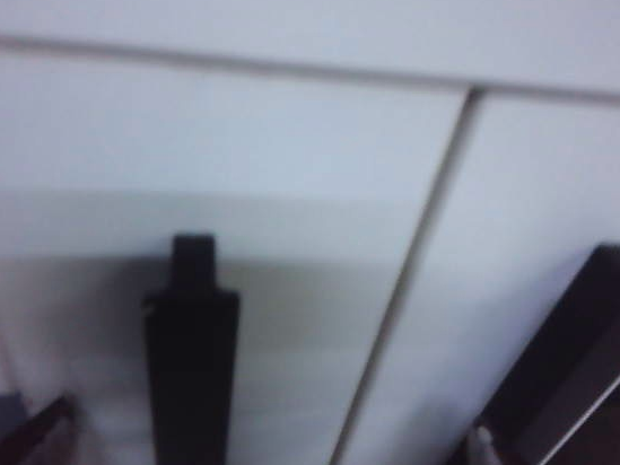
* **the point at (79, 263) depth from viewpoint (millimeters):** 84
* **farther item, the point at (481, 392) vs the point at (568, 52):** point at (481, 392)
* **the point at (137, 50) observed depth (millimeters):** 65
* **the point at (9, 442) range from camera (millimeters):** 81
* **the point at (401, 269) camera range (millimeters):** 95
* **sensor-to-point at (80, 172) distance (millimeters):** 74
